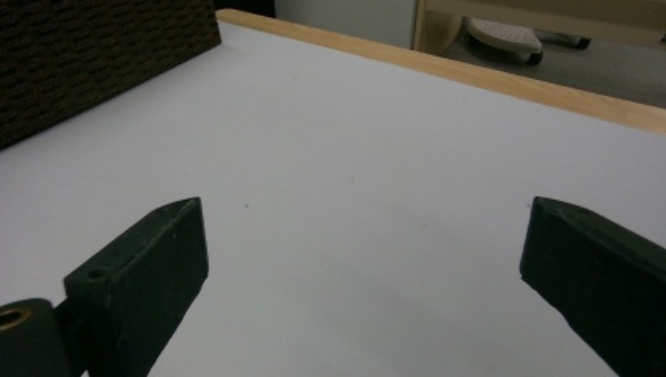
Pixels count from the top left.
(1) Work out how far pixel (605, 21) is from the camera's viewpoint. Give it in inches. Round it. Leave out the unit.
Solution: 41
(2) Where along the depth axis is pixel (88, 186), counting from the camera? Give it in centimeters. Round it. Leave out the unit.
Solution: 31
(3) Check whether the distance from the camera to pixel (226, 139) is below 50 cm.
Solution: yes
